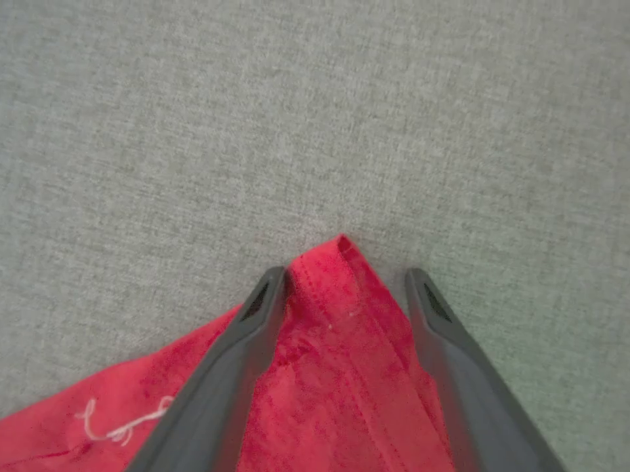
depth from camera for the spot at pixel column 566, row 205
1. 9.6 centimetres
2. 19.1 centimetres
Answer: 1
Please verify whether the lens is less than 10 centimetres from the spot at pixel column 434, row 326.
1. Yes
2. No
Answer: 1
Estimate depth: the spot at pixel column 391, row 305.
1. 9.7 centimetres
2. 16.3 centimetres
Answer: 1
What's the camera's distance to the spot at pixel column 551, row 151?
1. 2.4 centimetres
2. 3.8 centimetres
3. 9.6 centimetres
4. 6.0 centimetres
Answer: 3
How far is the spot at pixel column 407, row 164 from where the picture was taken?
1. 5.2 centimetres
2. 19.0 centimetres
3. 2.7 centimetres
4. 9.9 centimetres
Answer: 4
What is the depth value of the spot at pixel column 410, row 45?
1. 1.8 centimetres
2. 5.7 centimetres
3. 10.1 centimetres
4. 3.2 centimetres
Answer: 3
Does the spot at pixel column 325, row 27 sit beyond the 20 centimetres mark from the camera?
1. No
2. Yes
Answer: 1
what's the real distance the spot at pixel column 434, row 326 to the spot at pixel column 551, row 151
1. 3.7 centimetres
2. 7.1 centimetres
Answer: 2
